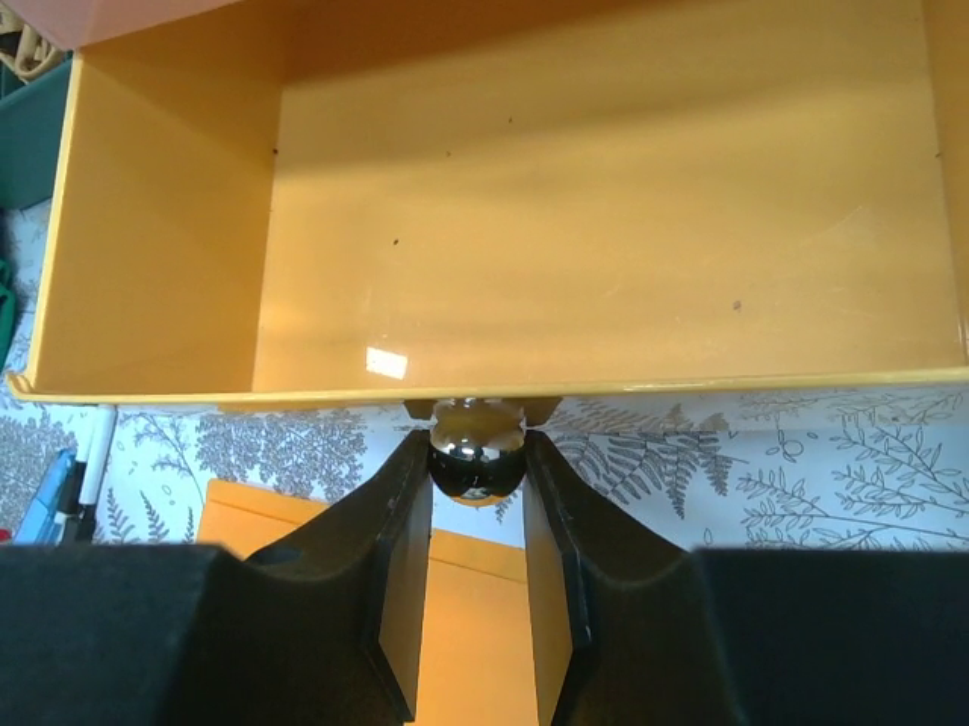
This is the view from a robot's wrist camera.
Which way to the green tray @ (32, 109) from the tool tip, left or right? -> Left, that's it.
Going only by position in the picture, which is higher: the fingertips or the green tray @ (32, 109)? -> In the picture, the green tray @ (32, 109) appears higher than the fingertips.
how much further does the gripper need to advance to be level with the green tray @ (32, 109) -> 25.2 cm or so.
